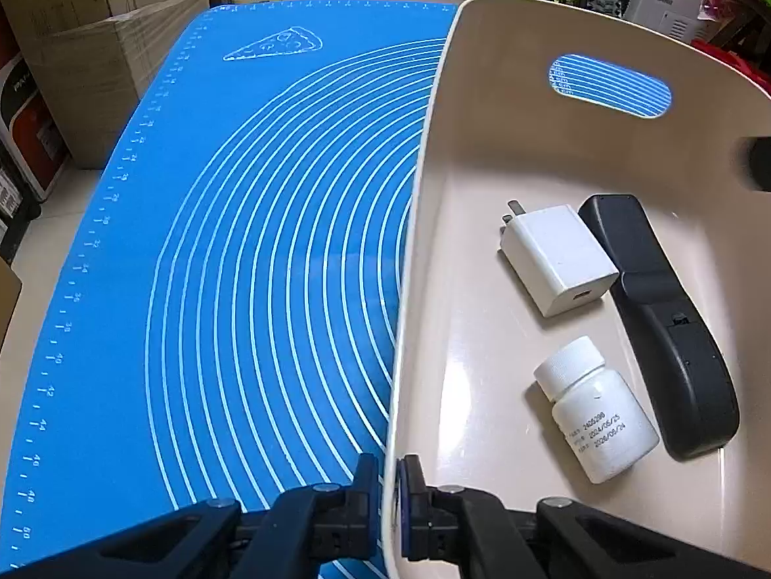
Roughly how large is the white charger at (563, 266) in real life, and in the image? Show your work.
Real span ≈ 5.9 cm
Opposite edges: (527, 212), (587, 303)
Span in pixels = √((587 − 527)² + (303 − 212)²) = 109 px
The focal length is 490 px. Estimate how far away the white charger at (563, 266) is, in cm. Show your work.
Depth = focal length × real span / span in pixels = 490 × 5.9 / 109 = 26.5 cm
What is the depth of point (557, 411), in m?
0.207
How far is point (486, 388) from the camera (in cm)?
23.8
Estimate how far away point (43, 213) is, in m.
0.864
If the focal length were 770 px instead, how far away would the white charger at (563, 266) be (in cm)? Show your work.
Depth = focal length × real span / span in pixels = 770 × 5.9 / 109 = 41.7 cm
